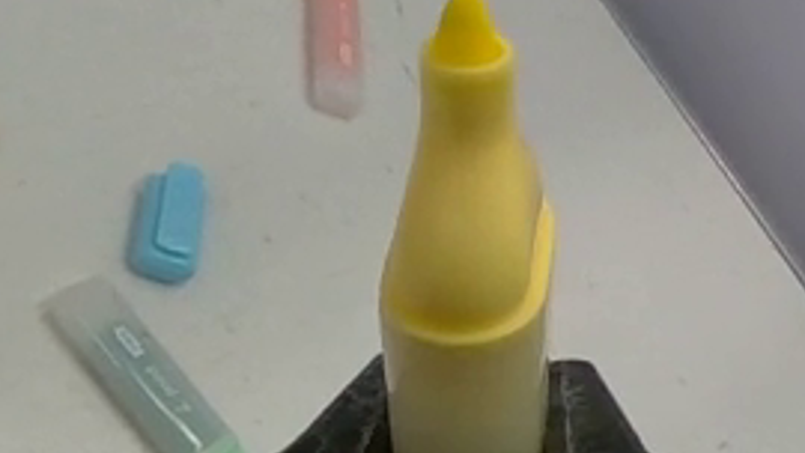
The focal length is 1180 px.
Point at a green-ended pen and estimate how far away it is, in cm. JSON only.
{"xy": [144, 385], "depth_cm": 40.0}
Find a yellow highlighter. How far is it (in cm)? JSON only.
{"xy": [466, 272], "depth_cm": 9.4}
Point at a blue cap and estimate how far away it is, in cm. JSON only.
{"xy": [168, 222], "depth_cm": 43.4}
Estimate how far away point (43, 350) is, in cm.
39.8
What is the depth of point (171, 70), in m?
0.49
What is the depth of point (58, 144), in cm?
44.1
